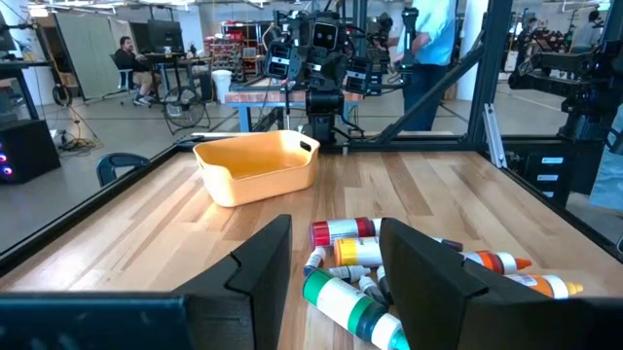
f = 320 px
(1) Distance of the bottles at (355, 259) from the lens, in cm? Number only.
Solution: 35.1
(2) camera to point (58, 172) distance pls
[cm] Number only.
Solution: 296.7
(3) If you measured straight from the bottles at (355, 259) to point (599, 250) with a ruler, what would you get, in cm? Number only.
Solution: 30.6
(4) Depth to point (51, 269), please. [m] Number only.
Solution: 0.378
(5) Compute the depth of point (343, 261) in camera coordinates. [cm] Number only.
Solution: 35.3
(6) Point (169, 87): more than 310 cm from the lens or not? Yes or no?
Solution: Yes
